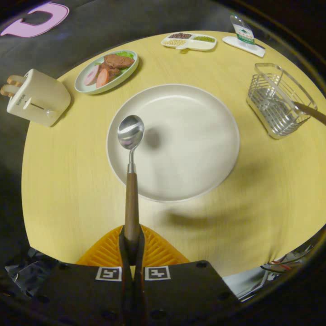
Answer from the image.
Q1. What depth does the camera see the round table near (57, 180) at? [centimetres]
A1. 29.4 cm.

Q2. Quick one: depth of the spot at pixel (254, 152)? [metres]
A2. Roughly 0.208 m.

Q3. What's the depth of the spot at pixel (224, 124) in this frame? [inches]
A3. Close to 8.3 in.

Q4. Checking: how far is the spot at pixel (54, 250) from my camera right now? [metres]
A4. 0.257 m or so.

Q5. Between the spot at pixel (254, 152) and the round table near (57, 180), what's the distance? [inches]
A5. Roughly 16.5 in in a straight line.

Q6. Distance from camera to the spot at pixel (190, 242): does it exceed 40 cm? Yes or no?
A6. No.

